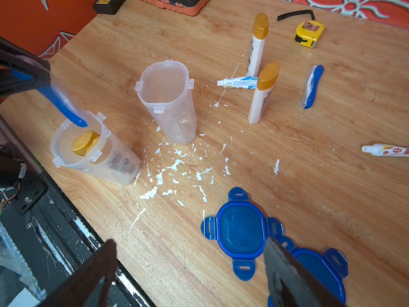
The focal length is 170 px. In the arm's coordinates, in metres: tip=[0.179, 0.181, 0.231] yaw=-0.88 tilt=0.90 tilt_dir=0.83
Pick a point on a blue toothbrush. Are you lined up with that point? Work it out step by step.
Blue toothbrush: pixel (61, 105)
Going straight down, the gripper lands at: (212, 239)
Offset right in the image ≈ -0.181 m
Offset up in the image ≈ 0.147 m
Image right, in the arm's axes = (cos(yaw), sin(yaw)) = (cos(-0.88), sin(-0.88)) = (0.637, -0.771)
Image up, in the arm's axes = (-sin(yaw), cos(yaw)) = (0.771, 0.637)
Move = offset right × image right + offset up × image up = -0.181 × (0.637, -0.771) + 0.147 × (0.771, 0.637) = (-0.002, 0.233) m
New position = tip + move = (0.179, 0.181) + (-0.002, 0.233) = (0.177, 0.414) m
Distance to move = √((-0.002)² + 0.233²) = 0.233 m
Lined up (within 0.02 m)? 0.233 ≥ 0.02, so no
